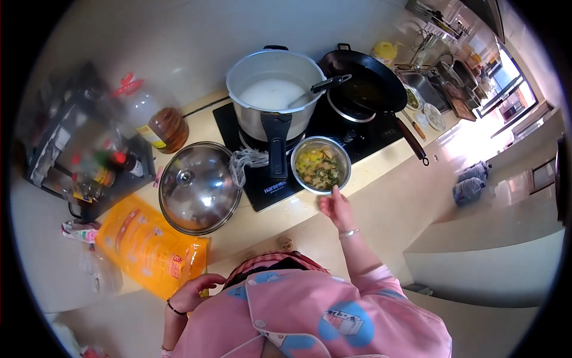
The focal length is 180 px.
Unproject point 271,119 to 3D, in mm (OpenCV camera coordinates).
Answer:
(-40, -132, 384)

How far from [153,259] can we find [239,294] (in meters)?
0.365

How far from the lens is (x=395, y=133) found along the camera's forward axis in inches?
28.27

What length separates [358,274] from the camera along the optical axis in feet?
1.219

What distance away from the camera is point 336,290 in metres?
0.221

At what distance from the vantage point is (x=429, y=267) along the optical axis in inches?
43.65

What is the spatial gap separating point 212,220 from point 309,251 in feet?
3.138

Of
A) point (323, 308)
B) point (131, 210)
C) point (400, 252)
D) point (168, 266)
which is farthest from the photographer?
point (400, 252)

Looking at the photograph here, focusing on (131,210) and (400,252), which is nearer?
(131,210)

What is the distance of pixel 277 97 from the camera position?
0.539m

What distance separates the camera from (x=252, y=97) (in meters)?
0.521

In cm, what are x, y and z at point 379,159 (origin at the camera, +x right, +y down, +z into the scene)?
(36.2, -8.2, 68.1)

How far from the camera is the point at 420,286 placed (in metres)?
1.140

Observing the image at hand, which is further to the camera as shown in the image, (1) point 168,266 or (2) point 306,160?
(2) point 306,160

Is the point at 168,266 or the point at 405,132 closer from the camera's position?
the point at 168,266

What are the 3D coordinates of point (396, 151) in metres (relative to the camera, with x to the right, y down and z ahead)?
(0.481, -0.129, 0.720)

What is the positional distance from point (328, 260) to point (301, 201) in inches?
39.28

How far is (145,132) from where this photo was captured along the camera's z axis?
1.355 ft

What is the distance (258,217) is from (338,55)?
2.278ft

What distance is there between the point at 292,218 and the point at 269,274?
27.8 cm

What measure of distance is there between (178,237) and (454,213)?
8.947 feet

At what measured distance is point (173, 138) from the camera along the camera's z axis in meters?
0.555

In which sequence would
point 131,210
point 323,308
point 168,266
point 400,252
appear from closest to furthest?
1. point 323,308
2. point 168,266
3. point 131,210
4. point 400,252
